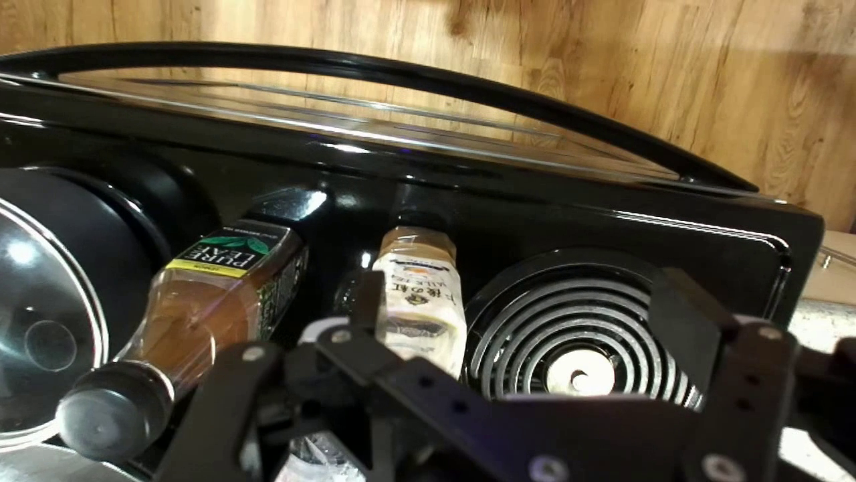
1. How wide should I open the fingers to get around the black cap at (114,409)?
That'd be about 3.9 centimetres.
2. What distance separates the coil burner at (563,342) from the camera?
I'd say 44.0 centimetres.
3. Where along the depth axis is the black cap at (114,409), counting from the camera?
Depth: 20.3 centimetres.
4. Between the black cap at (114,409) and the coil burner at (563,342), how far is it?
Approximately 34.4 centimetres.
